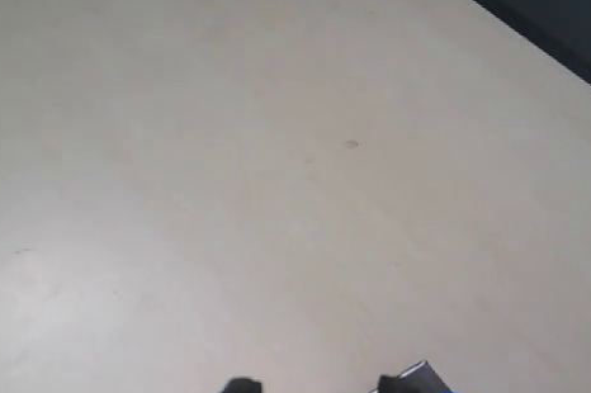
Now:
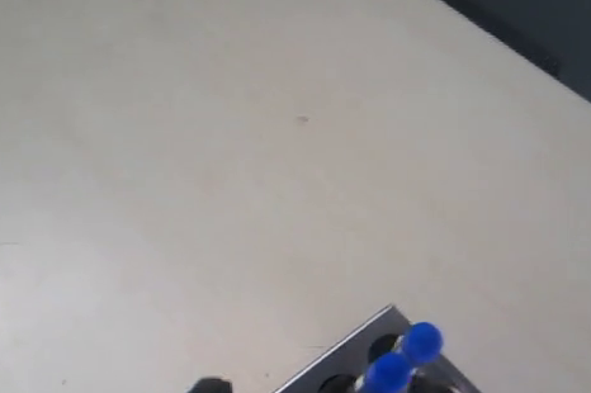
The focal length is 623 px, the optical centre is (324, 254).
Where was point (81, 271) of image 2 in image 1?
[104, 288]
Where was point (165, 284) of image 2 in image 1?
[188, 309]
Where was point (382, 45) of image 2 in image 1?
[445, 71]
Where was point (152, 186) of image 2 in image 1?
[188, 205]
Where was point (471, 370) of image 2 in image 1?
out of view
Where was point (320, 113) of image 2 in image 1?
[371, 138]
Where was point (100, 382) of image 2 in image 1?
out of view
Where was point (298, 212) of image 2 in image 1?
[337, 242]
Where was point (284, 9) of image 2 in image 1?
[345, 30]
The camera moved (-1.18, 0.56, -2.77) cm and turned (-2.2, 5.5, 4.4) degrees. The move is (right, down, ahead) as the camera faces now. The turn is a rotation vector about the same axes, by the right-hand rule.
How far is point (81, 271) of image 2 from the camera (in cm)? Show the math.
Same point in image 1: (104, 288)
Lens distortion: small
With the camera's turn undone = (104, 288) rotated by (2.2, -5.5, -4.4) degrees = (37, 285)
Parallax in x = 37 − 81 = -44 px
Pixels from centre = 37 − 324 = -287 px
Depth = (focal length × move right − pixels from centre × move ahead) / parallax = (623 × (-1.18) − (-287) × (-2.77)) / (-44) = (-735.14 − 794.99) / (-44) = -1530.13 / (-44) = 34.8 cm
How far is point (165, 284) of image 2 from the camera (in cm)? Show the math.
Same point in image 1: (188, 309)
Lens distortion: small
With the camera's turn undone = (188, 309) rotated by (2.2, -5.5, -4.4) degrees = (128, 299)
Parallax in x = 128 − 165 = -37 px
Pixels from centre = 128 − 324 = -196 px
Depth = (focal length × move right − pixels from centre × move ahead) / parallax = (623 × (-1.18) − (-196) × (-2.77)) / (-37) = (-735.14 − 542.92) / (-37) = -1278.06 / (-37) = 34.5 cm
